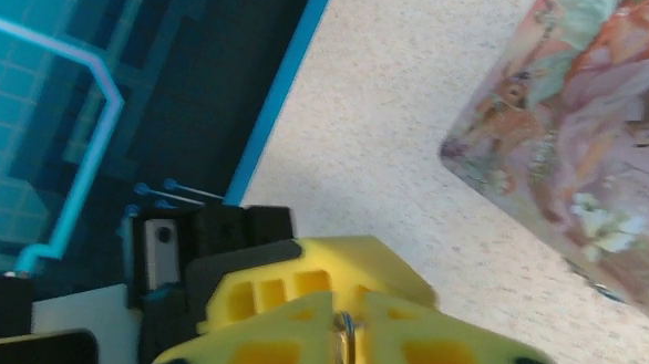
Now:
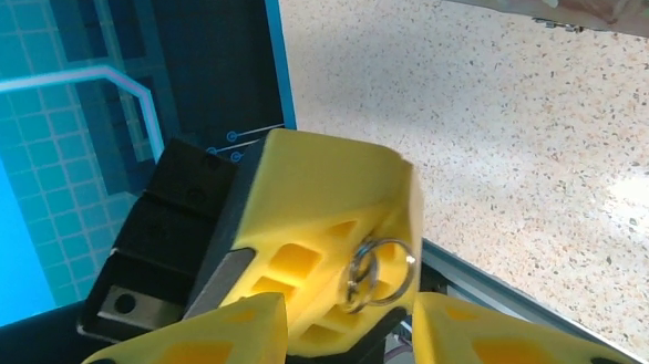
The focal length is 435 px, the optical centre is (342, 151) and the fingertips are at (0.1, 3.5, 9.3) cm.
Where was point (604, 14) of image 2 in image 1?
[634, 291]
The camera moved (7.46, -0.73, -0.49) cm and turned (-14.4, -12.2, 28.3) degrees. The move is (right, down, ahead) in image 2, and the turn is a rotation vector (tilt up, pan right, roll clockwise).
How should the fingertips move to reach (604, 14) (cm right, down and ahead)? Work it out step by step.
In image 1: (634, 291)
Lens distortion: small
Without the rotation = (634, 291) rotated by (14.4, 12.2, -28.3) degrees = (800, -11)
Parallax in x = 800 - 604 = 196 px
Pixels from centre = 800 - 342 = 458 px
Depth = (focal length · move right - pixels from centre · move ahead) / parallax = (435 · 7.46 - 458 · (-0.49)) / 196 = (3245.1 - (-224.42)) / 196 = 3469.52 / 196 = 17.7 cm
Right of the camera = (x - centre x) · depth / focal length = (604 - 342) · 17.7 / 435 = 10.7 cm
Down from the camera = (y - centre y) · depth / focal length = (14 - 151) · 17.7 / 435 = -5.6 cm
From the fingertips = (right, down, depth) - fingertips = (10.7, -5.6, 17.7) - (0.1, 3.5, 9.3) = (10.6, -9.1, 8.4) cm
Between the fingers? no
